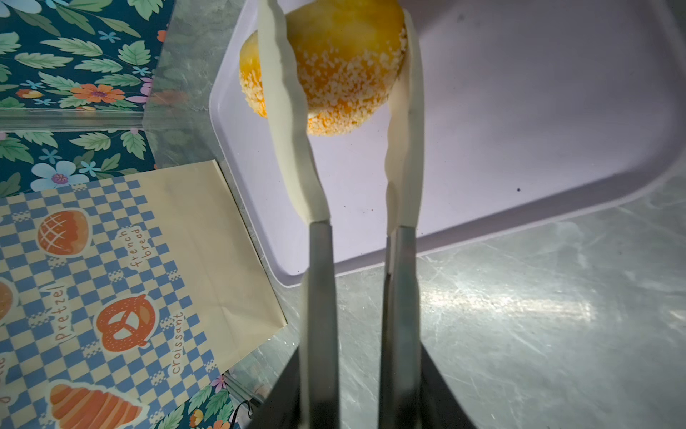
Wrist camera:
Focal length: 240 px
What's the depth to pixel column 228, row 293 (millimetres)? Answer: 339 mm.
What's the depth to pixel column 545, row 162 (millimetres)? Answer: 131 mm.
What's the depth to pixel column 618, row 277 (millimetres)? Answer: 125 mm.
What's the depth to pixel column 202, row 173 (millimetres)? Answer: 377 mm.
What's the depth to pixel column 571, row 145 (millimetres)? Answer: 123 mm.
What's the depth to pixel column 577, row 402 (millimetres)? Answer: 151 mm.
